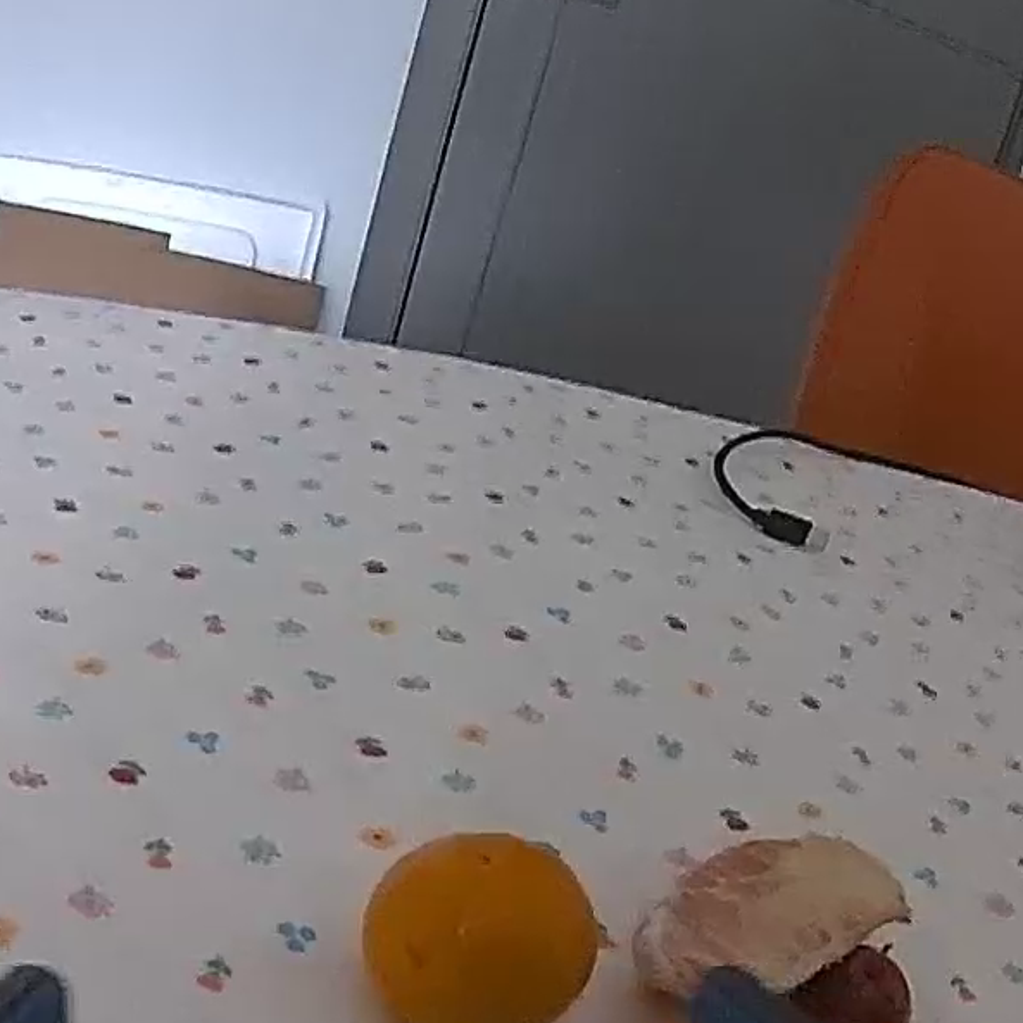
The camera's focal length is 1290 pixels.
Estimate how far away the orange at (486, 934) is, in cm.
21.6
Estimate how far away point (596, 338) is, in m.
1.722
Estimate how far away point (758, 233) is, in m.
1.654
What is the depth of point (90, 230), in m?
1.548
